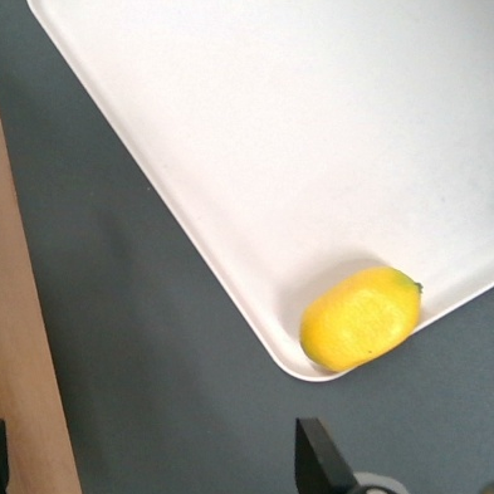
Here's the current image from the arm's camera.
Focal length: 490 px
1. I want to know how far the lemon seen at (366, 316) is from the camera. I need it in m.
0.302 m
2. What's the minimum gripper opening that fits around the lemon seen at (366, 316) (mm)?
51 mm
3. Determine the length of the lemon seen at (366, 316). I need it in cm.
8.2 cm
